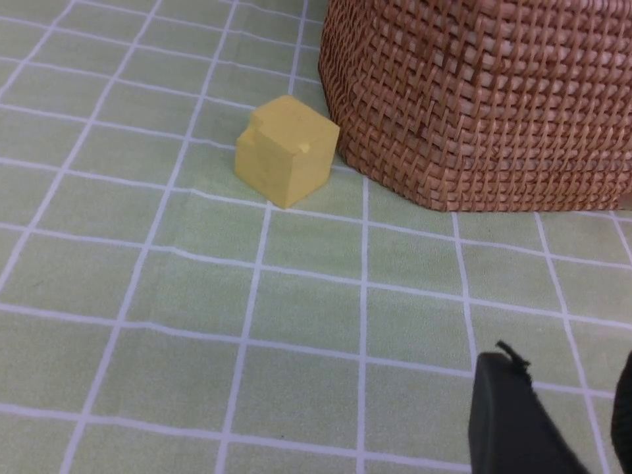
In camera coordinates, point 451,128 has a depth of 27 cm.
Point 336,128 has a depth from the camera of 29 cm.
Going straight from point 195,51 to point 285,409 covers 24 cm.
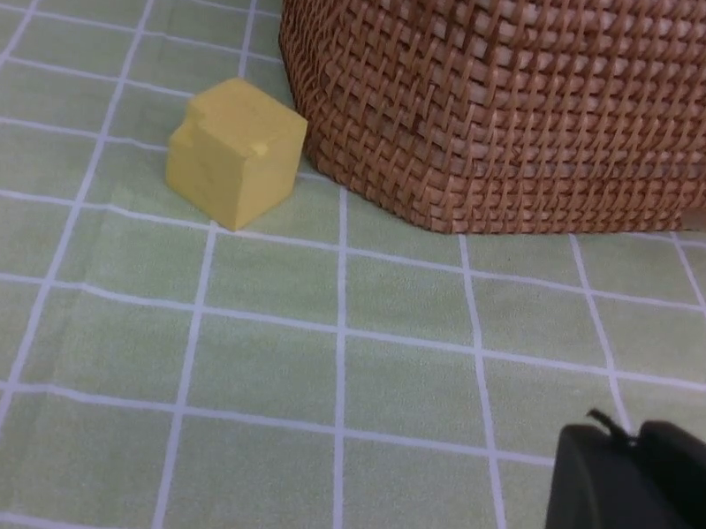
In camera coordinates, point 542,437 has a depth of 26 cm.
Point 272,503 has a depth from the camera of 22 cm.
Going straight from point 694,496 to point 272,503 covers 14 cm.
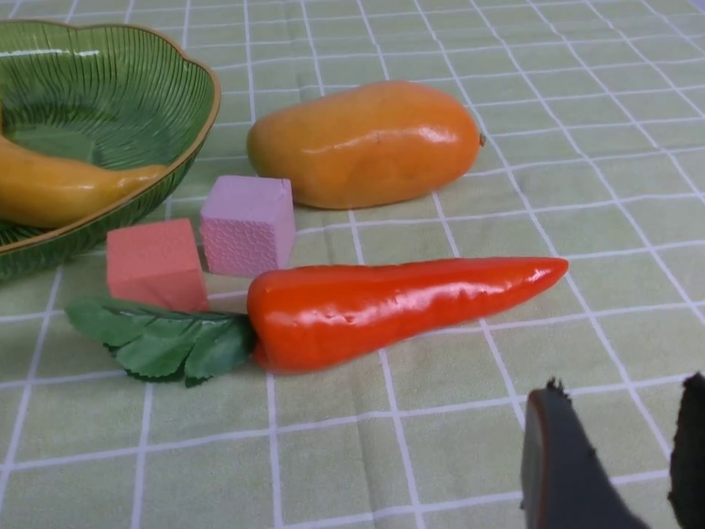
In camera coordinates, point 194,386 has a depth of 28 cm.
Point 369,106 has a depth from the camera of 35 cm.
Going straight from point 176,339 to point 174,466 covers 5 cm.
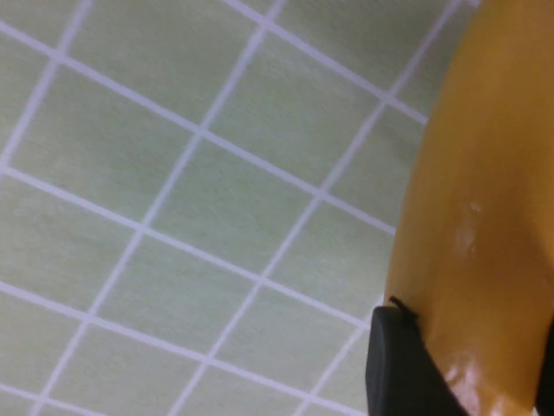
In camera coordinates, point 425,86 has a depth of 18 cm.
Point 336,323 has a depth from the camera of 21 cm.
Going straight from point 496,90 to point 283,272 covers 10 cm.
